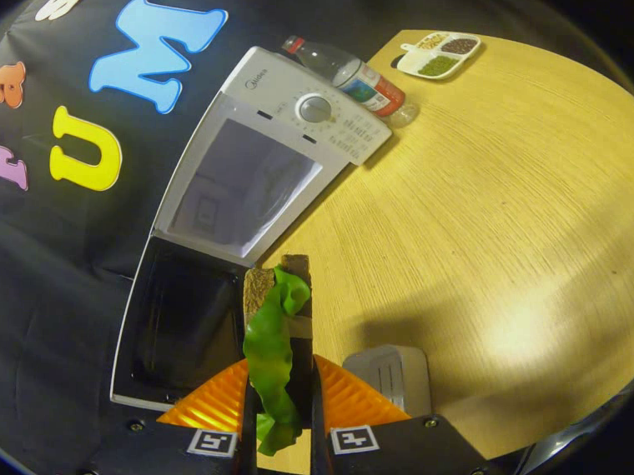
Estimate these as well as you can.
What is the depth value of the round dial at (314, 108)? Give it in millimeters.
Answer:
Approximately 298mm.
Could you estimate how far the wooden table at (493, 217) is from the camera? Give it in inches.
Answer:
Approximately 8.4in.
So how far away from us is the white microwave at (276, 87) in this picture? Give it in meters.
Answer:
Approximately 0.269m.
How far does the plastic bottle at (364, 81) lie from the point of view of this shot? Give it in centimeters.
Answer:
Approximately 29.4cm.
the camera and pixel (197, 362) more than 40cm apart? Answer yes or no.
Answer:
No.
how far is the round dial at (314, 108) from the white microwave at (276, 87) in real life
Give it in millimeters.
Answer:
Approximately 55mm.
